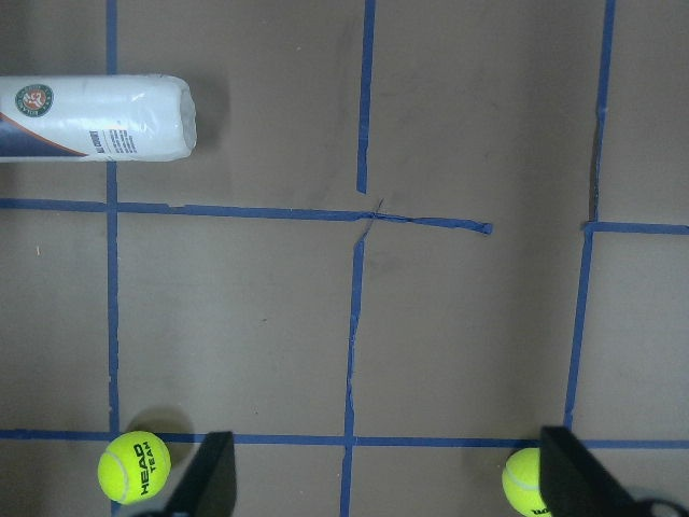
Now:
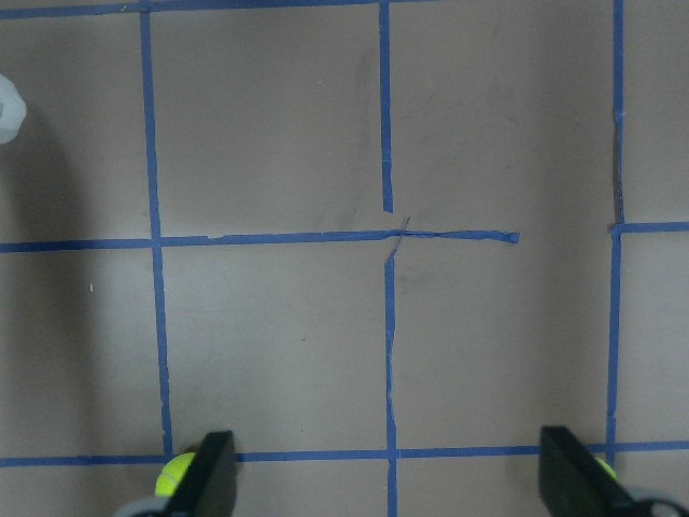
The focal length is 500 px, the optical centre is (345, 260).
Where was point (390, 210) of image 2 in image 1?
[363, 191]
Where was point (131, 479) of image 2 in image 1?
[73, 456]
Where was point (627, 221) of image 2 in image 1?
[600, 219]
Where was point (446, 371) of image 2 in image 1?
[409, 359]
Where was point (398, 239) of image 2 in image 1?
[370, 222]
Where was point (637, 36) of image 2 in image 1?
[627, 31]
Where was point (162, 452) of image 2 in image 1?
[107, 429]
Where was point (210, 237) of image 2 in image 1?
[170, 205]
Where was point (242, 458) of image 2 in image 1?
[192, 439]
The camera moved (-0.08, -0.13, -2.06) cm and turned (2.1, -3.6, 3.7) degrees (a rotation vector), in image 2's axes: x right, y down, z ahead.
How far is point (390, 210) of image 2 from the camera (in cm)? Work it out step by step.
Same point in image 1: (363, 191)
Lens distortion: small
Corrected for the turn = (363, 191) rotated by (-2.1, 3.6, -3.7) degrees = (390, 207)
Disparity in y = 207 - 210 = -3 px, too small to triangulate
Estimated depth ~ 52.2 cm
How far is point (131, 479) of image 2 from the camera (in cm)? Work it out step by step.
Same point in image 1: (73, 456)
Lens distortion: small
Corrected for the turn = (73, 456) rotated by (-2.1, 3.6, -3.7) degrees = (122, 487)
Disparity in x = 122 - 131 = -9 px, too small to triangulate
Estimated depth ~ 55.0 cm
